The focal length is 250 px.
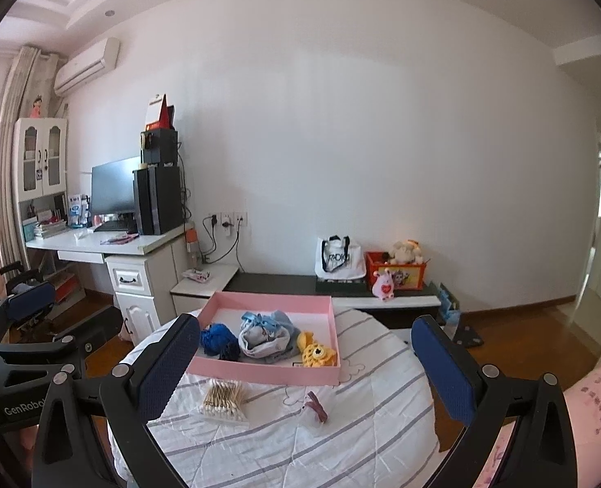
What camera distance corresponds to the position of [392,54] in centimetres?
117.6

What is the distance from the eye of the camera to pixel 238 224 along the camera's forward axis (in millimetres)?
1529

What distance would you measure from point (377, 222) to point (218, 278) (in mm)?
1003

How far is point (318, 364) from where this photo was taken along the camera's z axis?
388 mm

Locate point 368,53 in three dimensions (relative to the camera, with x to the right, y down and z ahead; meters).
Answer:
(0.413, -1.180, 1.191)

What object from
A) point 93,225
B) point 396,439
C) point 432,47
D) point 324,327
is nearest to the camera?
point 396,439

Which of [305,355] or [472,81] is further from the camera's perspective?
[472,81]

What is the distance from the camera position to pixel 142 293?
1.103 meters

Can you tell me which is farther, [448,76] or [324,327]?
[448,76]

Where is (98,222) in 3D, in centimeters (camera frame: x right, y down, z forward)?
(-158.6, -17.2, 150.6)

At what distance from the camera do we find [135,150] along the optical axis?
1.434 metres

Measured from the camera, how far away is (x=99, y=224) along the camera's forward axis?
1503 millimetres

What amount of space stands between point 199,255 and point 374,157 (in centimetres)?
122.1

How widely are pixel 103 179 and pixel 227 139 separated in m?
0.998

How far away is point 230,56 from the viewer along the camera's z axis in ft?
4.079

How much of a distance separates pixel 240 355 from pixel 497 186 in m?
1.855

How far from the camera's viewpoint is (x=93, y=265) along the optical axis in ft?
5.685

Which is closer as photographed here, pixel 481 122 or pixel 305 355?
pixel 305 355

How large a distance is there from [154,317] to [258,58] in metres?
1.635

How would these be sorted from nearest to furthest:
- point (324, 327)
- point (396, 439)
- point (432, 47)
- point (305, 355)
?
1. point (396, 439)
2. point (305, 355)
3. point (324, 327)
4. point (432, 47)

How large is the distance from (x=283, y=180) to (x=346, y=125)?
497mm

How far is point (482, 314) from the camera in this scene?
63.38 inches

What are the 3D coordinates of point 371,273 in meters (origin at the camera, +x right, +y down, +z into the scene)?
(0.395, 0.166, 1.367)
